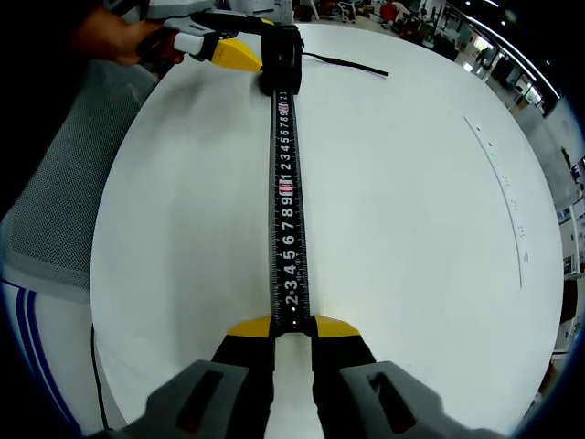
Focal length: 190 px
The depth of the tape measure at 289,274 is 4.5 inches.
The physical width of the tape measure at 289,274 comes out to 0.8 inches.
